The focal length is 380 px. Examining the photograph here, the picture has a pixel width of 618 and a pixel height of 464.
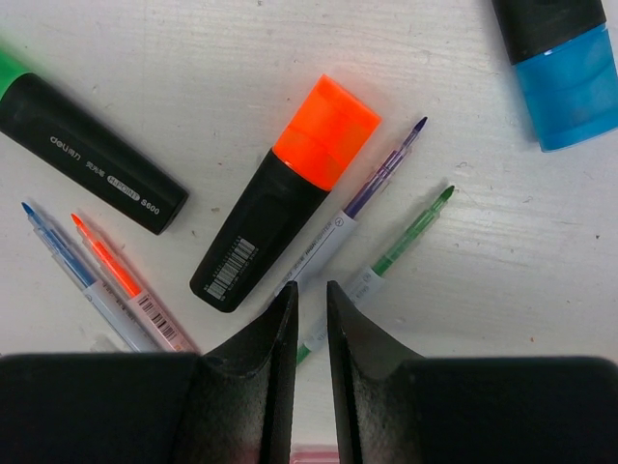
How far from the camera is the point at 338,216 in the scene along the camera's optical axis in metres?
0.155

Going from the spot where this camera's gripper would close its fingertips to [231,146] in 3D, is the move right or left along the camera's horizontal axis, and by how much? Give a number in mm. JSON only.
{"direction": "left", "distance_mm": 33}

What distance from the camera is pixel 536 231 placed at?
0.150 metres

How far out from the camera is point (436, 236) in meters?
0.155

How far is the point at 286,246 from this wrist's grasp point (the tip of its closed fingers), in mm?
19

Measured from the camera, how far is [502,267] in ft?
0.512

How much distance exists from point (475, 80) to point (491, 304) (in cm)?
9.1

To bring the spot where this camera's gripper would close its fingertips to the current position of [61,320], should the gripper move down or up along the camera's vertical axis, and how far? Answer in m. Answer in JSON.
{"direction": "down", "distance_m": 0.024}

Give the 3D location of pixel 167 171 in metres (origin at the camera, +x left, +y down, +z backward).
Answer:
(0.062, -0.028, -0.157)

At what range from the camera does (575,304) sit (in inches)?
6.23

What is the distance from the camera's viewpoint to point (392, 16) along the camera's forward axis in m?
0.129

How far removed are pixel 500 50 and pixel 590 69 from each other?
0.092ft

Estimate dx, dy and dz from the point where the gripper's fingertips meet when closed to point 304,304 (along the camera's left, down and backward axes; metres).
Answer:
(0.004, 0.012, -0.023)

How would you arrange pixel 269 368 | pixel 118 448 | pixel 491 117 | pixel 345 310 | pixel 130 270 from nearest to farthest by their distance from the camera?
pixel 118 448 < pixel 269 368 < pixel 345 310 < pixel 491 117 < pixel 130 270

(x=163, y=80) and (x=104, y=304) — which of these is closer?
(x=163, y=80)

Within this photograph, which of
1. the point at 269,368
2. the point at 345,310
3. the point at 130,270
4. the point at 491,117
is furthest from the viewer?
the point at 130,270

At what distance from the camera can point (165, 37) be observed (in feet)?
0.457

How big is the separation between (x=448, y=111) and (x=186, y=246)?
121 mm

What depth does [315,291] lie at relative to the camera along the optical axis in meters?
0.169

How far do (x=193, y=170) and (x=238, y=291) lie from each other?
0.054 metres

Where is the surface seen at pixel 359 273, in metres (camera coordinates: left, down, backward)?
(-0.018, 0.015, -0.164)

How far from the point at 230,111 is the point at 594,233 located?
15.0 cm

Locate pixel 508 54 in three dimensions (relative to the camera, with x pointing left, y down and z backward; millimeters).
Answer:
(-63, -61, -124)

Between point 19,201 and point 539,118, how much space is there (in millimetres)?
215

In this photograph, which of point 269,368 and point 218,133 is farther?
point 218,133

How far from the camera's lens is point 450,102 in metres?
0.137

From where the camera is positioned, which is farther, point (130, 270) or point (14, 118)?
point (130, 270)
